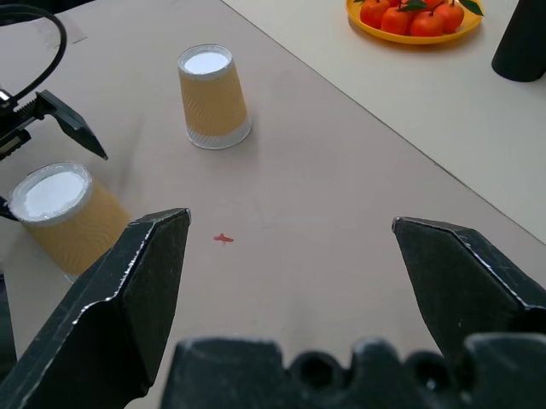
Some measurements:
Need the closer of the spot at pixel (269, 322) and the spot at pixel (278, 77) to the camera. Return JSON. -> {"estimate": "spot at pixel (269, 322)"}
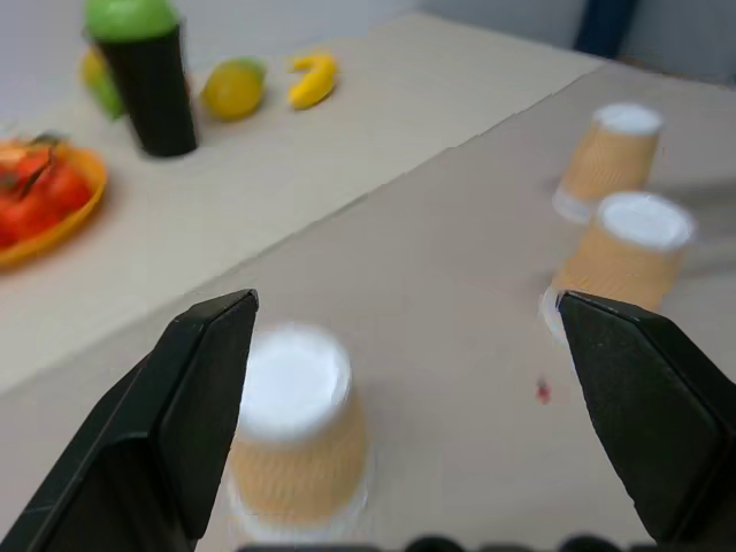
Need the closer of the spot at pixel (481, 345) and the spot at pixel (316, 271) to the camera. Return JSON. -> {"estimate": "spot at pixel (481, 345)"}
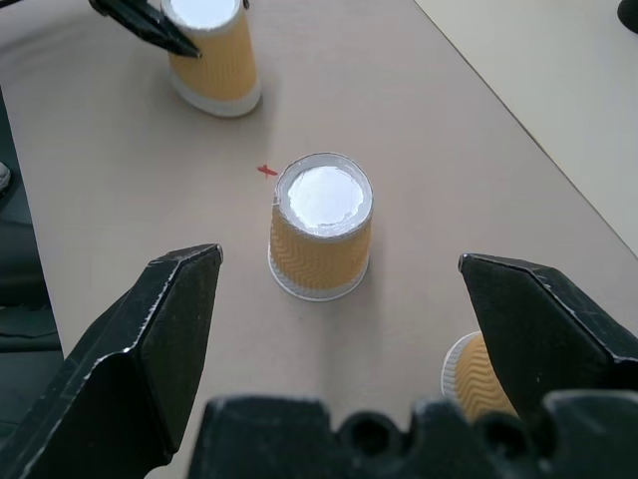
Need the closer of the spot at pixel (160, 340) and the spot at pixel (355, 302) to the camera. Return JSON. -> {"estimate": "spot at pixel (160, 340)"}
